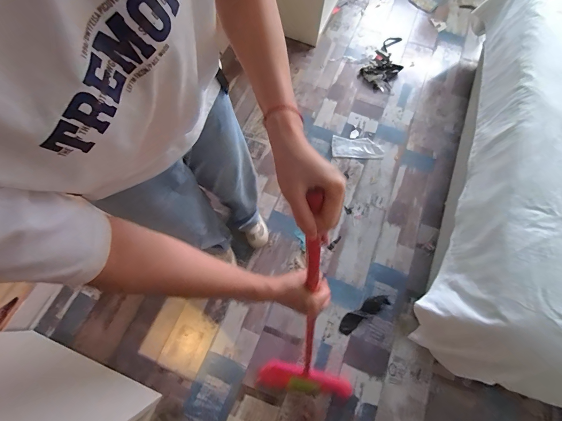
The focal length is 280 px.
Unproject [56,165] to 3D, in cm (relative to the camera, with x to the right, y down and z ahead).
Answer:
(-17.3, -3.5, 21.6)

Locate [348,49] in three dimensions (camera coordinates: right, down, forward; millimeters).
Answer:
(417, -989, 1711)

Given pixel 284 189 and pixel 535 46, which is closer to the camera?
pixel 284 189

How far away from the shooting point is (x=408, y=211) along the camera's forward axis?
4.282ft

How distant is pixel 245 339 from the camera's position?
111.3 centimetres

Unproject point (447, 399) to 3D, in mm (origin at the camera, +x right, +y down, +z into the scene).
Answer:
(633, 719, 1064)

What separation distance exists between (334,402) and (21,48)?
121.7 centimetres

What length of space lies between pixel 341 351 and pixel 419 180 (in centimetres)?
87.1

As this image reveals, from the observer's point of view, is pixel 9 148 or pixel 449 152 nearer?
pixel 9 148

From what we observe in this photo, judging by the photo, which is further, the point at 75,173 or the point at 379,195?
the point at 379,195

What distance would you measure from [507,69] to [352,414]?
143.0 cm

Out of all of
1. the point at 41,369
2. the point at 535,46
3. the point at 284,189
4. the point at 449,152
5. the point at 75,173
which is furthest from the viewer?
the point at 449,152

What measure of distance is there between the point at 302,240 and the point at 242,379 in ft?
1.96

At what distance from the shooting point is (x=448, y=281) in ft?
2.82

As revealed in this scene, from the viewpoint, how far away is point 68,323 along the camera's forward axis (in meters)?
1.10

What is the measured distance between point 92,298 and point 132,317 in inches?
7.42

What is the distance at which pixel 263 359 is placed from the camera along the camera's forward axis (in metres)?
1.07

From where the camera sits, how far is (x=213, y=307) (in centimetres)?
115.5

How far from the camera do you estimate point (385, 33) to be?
5.761 ft

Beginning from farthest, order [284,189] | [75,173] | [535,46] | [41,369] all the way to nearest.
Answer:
[535,46], [41,369], [284,189], [75,173]

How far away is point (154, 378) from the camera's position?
1.06 meters

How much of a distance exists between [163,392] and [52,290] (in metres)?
0.61

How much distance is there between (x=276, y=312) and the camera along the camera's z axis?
109.9cm
